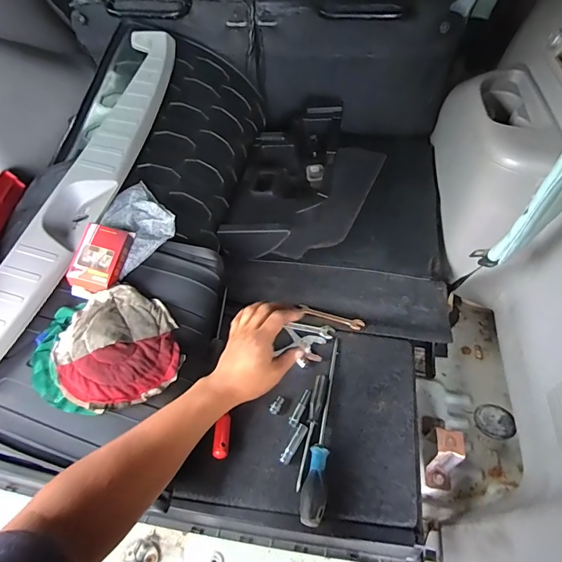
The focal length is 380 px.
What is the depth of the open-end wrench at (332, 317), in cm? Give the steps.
Edges: (302, 311), (364, 326)
Physical size across the line of sight ≈ 12.7 cm
Size in the image = √((364 − 302)² + (326 − 311)²) = 64 px
Depth = focal length × physical size ÷ size in the image = 380 × 12.7 ÷ 64 = 75.4 cm
